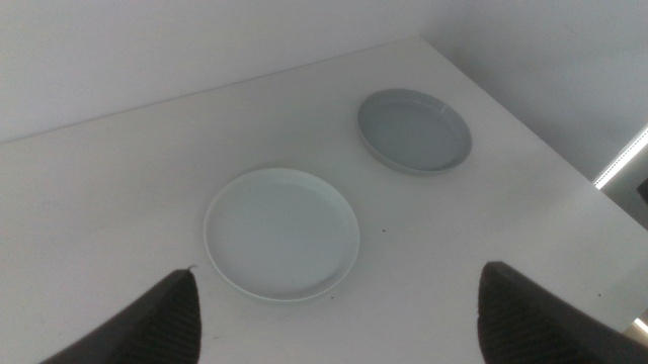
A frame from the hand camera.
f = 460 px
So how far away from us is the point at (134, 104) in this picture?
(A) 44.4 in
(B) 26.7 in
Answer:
(B)
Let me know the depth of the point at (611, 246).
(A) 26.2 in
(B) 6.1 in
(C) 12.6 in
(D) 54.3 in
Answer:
(A)
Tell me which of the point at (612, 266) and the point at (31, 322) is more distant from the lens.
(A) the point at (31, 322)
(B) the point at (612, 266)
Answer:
(B)
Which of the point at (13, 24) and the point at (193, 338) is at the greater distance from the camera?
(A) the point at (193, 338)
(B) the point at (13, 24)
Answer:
(B)
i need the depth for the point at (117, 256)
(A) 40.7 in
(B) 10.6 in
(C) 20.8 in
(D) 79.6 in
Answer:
(C)
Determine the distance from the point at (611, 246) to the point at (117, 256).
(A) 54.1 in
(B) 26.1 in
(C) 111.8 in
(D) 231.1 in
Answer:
(B)
